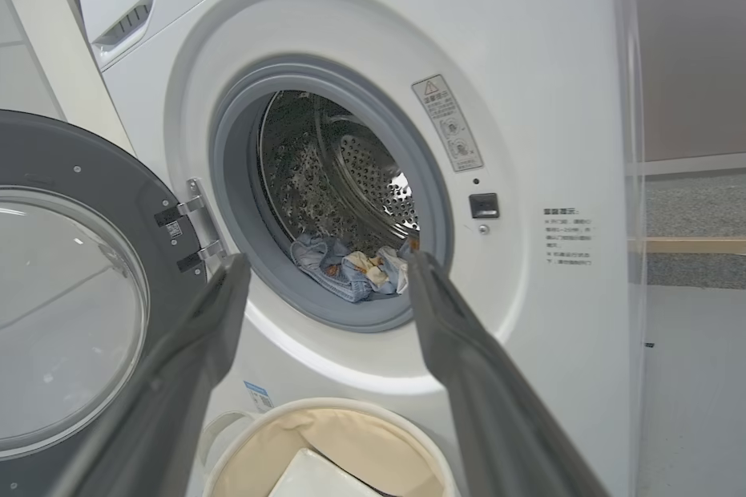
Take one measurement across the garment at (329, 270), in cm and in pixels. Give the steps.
Real size ≈ 6.8 cm
Edge pixels: (319, 284), (347, 247)
Size in pixels = sqrt((347 - 319)^2 + (284 - 247)^2) = 46 px
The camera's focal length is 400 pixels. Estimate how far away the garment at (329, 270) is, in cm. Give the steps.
Depth = focal length * real size / size in pixels = 400 * 6.8 / 46 = 59.1 cm
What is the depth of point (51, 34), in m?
1.48
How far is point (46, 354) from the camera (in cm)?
47.1
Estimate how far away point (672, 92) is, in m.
0.92
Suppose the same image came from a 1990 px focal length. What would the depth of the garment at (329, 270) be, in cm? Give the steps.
Depth = focal length * real size / size in pixels = 1990 * 6.8 / 46 = 294.2 cm
